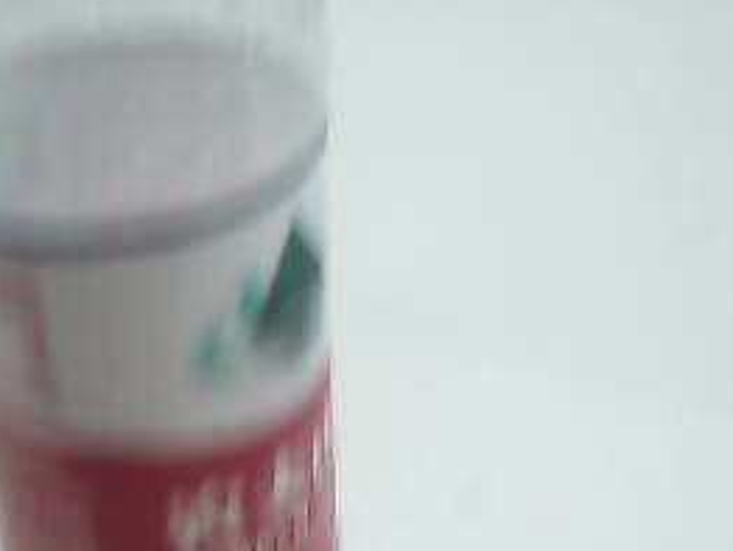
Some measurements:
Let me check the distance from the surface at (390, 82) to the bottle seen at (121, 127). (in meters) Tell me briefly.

They're about 0.330 metres apart.

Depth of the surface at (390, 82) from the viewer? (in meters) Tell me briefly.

Depth: 0.480 metres.

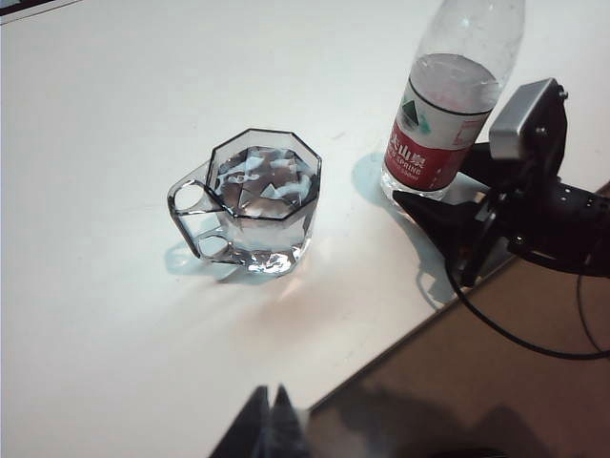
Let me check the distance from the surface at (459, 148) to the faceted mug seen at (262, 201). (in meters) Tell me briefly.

They're about 0.158 metres apart.

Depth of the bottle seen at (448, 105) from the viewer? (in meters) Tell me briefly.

Depth: 0.301 metres.

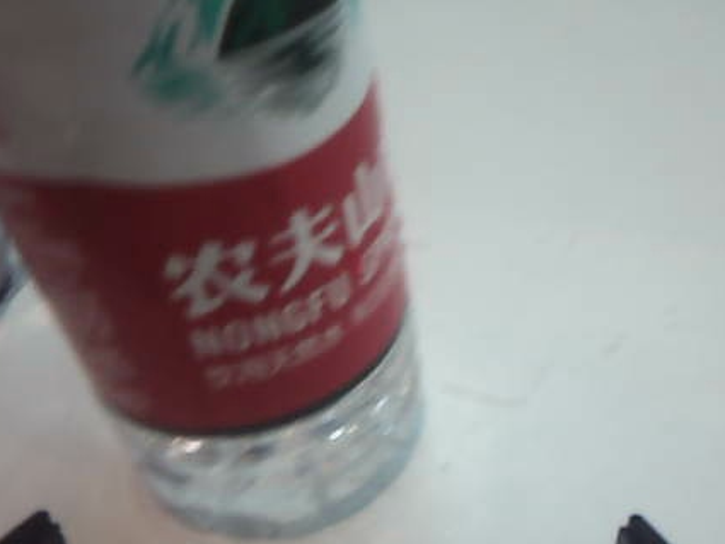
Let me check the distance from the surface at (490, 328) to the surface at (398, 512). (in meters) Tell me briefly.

They're about 0.056 metres apart.

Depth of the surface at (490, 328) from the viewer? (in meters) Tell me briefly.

Depth: 0.196 metres.

